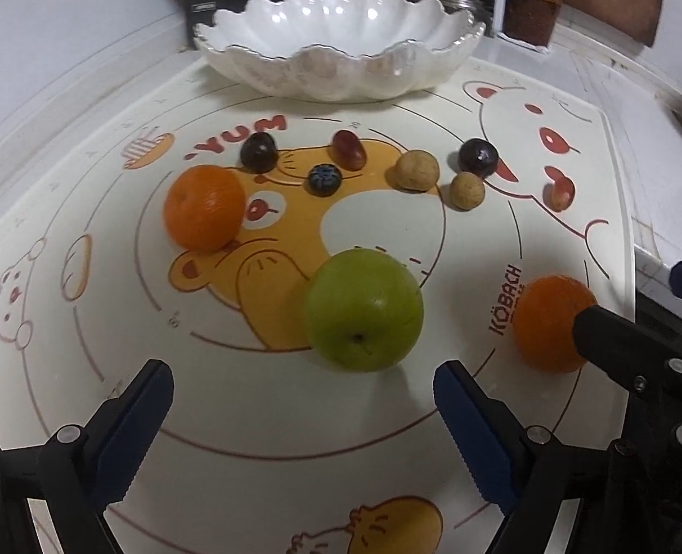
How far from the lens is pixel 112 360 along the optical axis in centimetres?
14.8

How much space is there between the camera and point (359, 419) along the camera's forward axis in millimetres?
137

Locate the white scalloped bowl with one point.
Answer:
(250, 46)

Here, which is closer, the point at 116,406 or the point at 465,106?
the point at 116,406

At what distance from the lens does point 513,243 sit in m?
0.188

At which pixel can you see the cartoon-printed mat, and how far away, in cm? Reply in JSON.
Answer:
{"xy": [250, 448], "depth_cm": 12.9}

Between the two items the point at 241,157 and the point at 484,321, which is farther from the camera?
the point at 241,157

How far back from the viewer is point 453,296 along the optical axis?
170 mm

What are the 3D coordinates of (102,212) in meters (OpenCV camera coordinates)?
(-0.175, -0.048, 0.209)

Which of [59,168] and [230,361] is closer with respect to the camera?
[230,361]

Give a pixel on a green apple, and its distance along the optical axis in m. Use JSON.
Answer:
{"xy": [363, 310], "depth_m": 0.121}

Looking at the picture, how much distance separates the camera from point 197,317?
0.164m

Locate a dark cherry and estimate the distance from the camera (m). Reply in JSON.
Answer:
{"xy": [258, 151], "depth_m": 0.209}

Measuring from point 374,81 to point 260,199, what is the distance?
0.404 feet

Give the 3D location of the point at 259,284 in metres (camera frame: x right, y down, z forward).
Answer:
(-0.042, 0.004, 0.174)

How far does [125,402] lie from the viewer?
0.254 feet

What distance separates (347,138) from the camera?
21.9 centimetres

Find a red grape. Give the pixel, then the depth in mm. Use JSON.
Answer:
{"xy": [349, 148], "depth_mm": 214}

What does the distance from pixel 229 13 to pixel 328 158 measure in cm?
26.3

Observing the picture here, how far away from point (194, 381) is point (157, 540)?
0.264ft

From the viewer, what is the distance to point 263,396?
14.3 centimetres

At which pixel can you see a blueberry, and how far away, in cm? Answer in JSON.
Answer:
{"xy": [323, 179], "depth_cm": 20.0}

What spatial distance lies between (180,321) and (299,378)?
0.224ft
